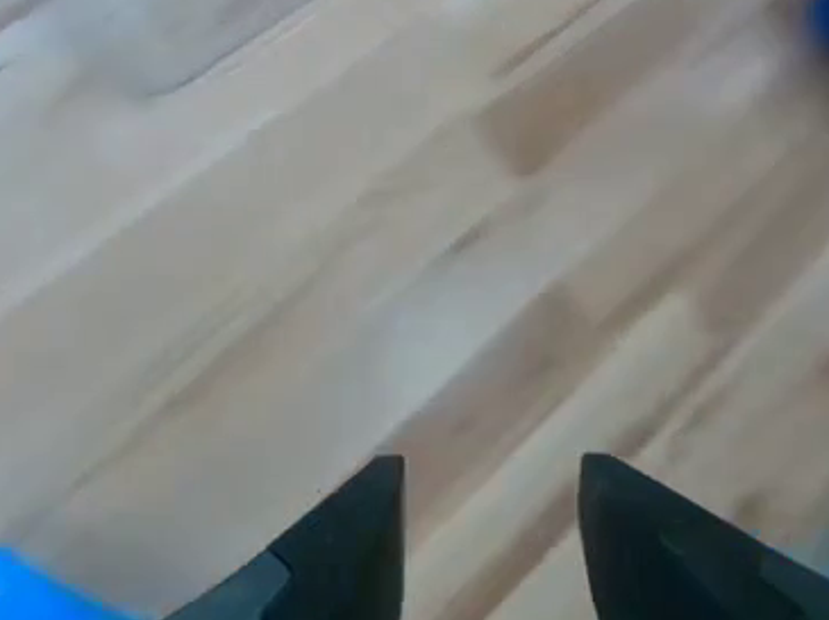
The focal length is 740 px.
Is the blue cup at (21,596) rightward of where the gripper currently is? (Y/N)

N

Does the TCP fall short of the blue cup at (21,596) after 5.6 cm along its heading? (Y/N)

Y

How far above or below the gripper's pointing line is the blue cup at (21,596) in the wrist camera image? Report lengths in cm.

11.2 cm down in the wrist view.

